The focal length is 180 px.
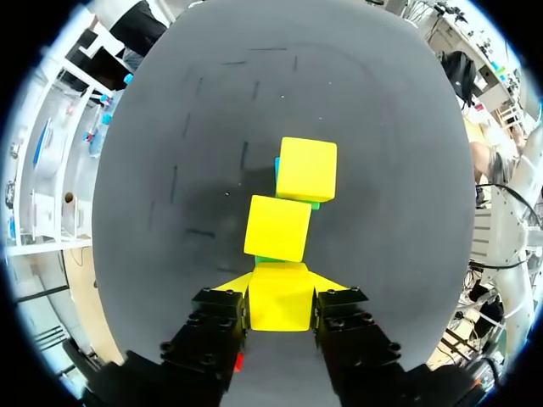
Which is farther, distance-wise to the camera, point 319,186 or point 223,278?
point 223,278

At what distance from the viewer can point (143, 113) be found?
0.19 metres

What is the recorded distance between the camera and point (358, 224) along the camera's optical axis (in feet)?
0.57

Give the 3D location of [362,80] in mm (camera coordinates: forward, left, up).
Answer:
(181, -114, 174)

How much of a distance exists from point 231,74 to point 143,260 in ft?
0.92

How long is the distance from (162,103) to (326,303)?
0.997 ft

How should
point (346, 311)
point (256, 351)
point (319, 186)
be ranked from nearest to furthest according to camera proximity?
point (346, 311)
point (319, 186)
point (256, 351)

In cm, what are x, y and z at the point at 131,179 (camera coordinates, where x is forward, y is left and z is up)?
(18.7, 20.9, 4.0)

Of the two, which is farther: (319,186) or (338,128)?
(338,128)

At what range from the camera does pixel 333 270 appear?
0.17 m

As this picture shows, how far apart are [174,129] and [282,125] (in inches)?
5.55

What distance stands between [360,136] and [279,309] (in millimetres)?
189

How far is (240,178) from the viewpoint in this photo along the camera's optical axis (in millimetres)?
181

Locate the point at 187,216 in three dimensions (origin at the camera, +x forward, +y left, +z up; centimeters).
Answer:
(18.1, 10.4, -1.0)

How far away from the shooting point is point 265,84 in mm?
185

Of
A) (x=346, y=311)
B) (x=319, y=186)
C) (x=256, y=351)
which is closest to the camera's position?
(x=346, y=311)

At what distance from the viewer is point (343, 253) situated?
6.85 inches

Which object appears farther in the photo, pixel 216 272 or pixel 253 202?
pixel 216 272

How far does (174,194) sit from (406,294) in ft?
1.04

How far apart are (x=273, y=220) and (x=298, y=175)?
0.03 meters

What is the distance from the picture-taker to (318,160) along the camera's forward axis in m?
0.09

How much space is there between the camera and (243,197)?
0.18 metres

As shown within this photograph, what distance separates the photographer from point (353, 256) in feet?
0.57
